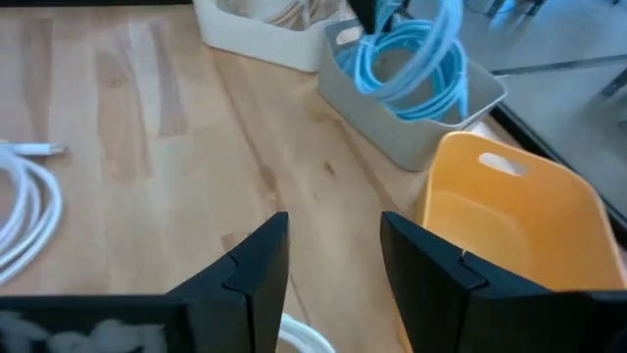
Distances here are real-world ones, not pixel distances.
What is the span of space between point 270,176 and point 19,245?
8.13 inches

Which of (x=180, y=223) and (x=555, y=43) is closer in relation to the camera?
(x=180, y=223)

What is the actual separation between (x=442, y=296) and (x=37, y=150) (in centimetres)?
35.2

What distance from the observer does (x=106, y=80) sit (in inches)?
14.47

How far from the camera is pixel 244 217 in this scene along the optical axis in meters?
0.296

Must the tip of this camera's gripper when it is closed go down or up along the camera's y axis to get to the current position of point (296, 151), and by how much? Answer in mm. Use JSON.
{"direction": "up", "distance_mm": 45}

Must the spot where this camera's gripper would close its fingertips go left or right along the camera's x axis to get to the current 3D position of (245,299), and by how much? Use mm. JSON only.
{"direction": "left", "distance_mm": 23}

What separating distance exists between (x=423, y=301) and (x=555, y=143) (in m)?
2.407

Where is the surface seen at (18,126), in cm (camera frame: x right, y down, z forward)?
(-28.9, -4.7, 30.9)

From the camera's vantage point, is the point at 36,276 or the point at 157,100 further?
the point at 157,100

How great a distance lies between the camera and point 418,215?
0.291m

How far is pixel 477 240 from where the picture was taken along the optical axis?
1.050 ft

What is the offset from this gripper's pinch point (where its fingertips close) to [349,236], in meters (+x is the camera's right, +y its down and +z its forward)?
(0.025, 0.040, 0.194)

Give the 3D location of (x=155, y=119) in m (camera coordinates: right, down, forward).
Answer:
(-0.172, -0.061, 0.348)

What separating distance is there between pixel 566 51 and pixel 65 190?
3706 mm

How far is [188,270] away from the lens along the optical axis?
10.15 inches

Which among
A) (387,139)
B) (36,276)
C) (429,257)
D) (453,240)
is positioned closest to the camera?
(429,257)

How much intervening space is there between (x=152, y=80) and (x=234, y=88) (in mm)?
97

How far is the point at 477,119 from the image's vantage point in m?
0.339

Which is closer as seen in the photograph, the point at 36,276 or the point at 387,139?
the point at 36,276

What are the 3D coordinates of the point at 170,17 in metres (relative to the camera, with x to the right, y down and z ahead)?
(-0.209, -0.234, 0.469)

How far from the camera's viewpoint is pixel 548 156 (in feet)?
1.313

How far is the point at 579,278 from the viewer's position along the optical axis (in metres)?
0.261

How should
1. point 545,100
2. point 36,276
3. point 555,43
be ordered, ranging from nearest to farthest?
point 36,276, point 545,100, point 555,43

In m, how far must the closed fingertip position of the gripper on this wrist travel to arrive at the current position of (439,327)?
0.046

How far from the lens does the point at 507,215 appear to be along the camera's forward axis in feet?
1.118

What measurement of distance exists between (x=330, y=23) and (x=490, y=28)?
10.153 ft
